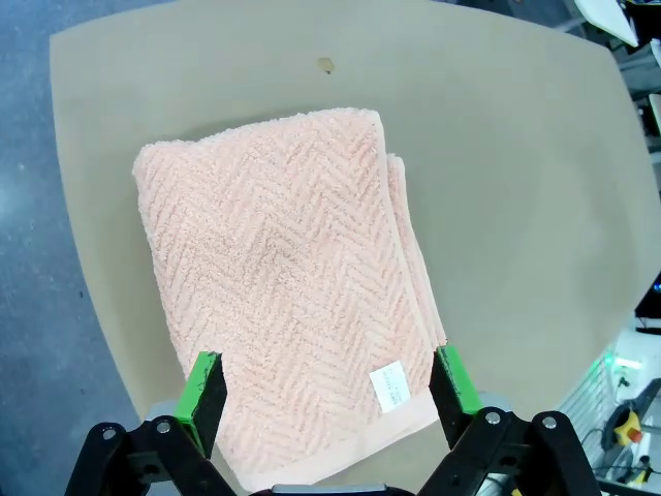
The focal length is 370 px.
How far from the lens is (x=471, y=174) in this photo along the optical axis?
399mm

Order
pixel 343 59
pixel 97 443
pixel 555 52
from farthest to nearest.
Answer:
1. pixel 555 52
2. pixel 343 59
3. pixel 97 443

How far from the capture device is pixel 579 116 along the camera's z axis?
537 mm

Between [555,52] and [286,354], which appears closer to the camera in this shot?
[286,354]

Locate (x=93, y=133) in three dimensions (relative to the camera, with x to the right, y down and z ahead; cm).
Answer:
(-18.9, -9.7, 24.7)

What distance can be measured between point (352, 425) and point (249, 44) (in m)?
0.34

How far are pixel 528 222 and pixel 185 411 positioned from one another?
18.06 inches

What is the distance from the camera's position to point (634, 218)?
24.18 inches

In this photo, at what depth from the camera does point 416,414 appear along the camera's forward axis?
0.29 meters

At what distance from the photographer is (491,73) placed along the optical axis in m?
0.43

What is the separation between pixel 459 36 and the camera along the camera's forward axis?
1.366ft

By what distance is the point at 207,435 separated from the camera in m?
0.11

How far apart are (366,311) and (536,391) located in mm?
329

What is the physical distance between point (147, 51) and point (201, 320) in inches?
9.30

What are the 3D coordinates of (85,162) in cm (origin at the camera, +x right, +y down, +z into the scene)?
(-19.2, -7.2, 24.5)

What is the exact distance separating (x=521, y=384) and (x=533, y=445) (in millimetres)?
397

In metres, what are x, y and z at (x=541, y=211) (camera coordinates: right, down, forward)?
(0.290, -0.059, 0.452)

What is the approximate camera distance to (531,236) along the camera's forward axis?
43.7 centimetres

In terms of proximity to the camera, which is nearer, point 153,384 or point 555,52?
point 153,384

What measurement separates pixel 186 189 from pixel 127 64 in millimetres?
148

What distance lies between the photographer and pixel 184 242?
229mm

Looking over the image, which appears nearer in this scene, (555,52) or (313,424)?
(313,424)

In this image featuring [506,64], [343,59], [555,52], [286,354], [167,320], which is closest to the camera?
[167,320]
